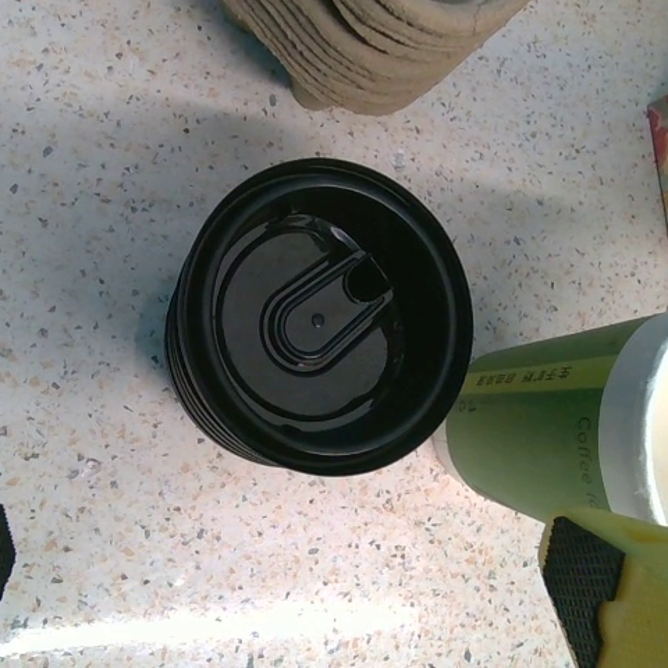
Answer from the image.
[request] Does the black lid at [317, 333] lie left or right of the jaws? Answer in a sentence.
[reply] For alignment with the black lid at [317, 333], the direction of travel is right.
